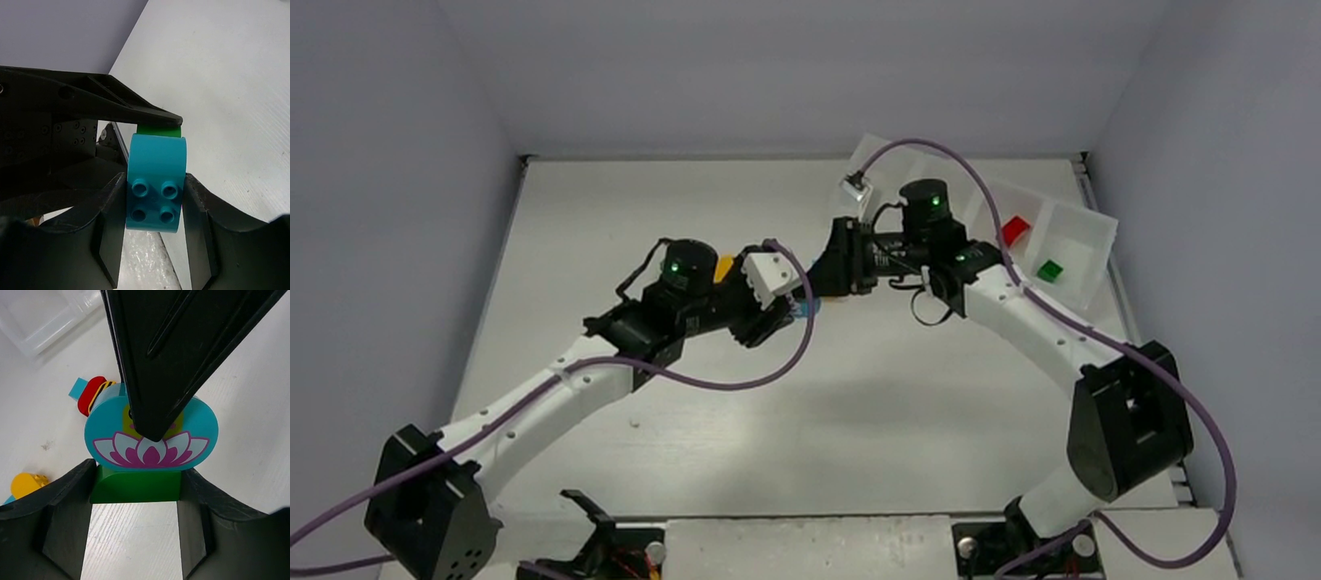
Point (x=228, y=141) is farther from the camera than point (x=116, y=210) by 24.7cm.
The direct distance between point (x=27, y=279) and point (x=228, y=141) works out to 34.5cm.
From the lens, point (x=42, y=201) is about 16.0cm away.
